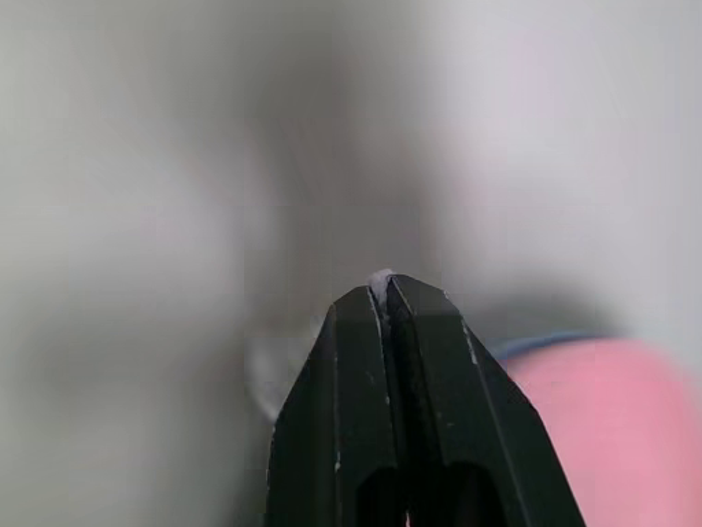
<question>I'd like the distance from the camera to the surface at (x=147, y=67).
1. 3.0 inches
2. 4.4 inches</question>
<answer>2</answer>
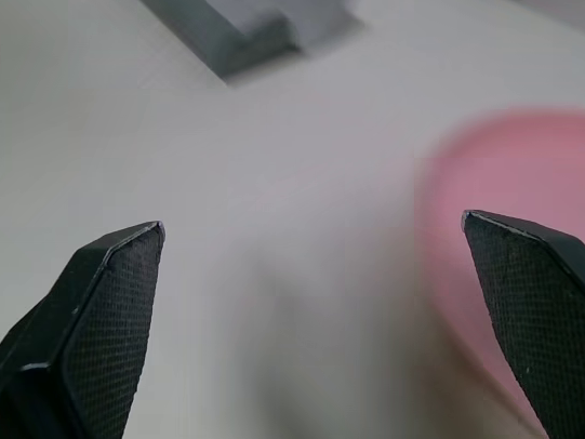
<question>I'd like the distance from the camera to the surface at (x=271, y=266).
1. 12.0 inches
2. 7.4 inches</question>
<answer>2</answer>
